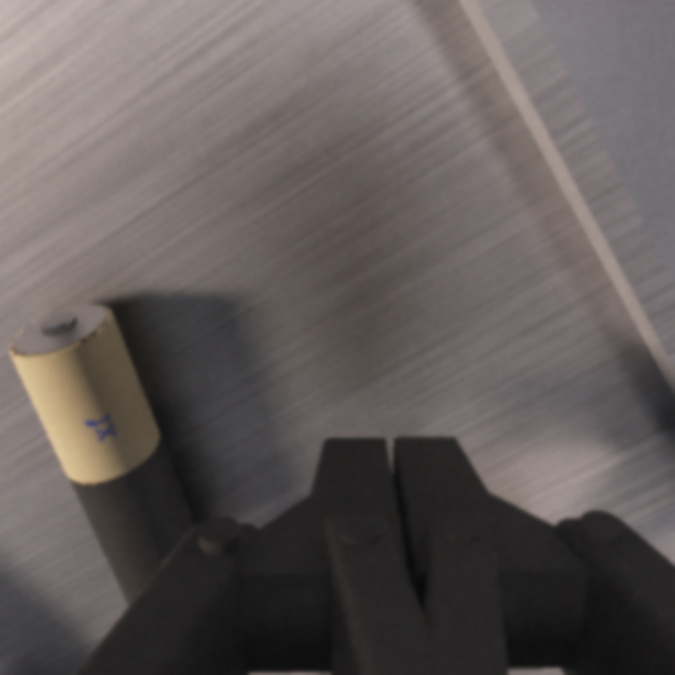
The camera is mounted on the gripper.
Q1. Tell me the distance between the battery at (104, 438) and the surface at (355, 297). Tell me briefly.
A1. About 1.6in, straight-line.

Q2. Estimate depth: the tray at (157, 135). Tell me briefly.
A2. Depth: 4.1in.

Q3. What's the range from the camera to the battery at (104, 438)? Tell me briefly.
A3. 4.3in from the camera.

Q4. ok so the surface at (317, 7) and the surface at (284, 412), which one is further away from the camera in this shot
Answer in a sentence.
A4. The more distant is the surface at (284, 412).

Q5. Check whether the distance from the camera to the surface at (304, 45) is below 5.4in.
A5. Yes

